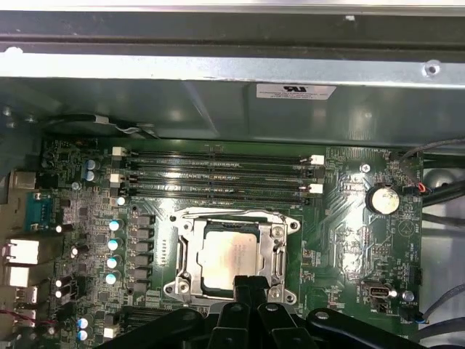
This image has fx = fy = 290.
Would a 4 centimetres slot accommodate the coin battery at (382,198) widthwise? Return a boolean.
true
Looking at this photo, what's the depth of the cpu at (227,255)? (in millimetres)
~219 millimetres
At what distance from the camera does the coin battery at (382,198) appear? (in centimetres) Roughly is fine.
~22 centimetres
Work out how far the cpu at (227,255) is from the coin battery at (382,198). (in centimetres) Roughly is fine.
~12 centimetres
